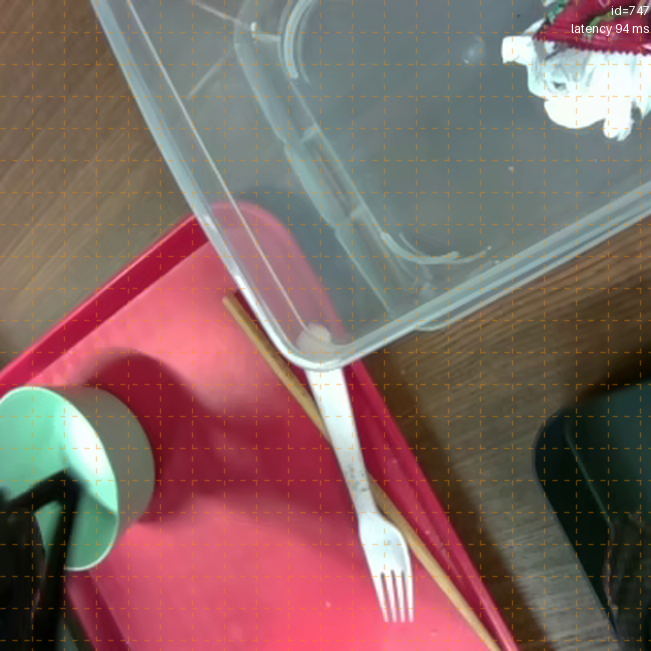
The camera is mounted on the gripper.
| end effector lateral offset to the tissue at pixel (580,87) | right by 97 millimeters |
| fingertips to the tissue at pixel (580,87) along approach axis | 168 millimeters |
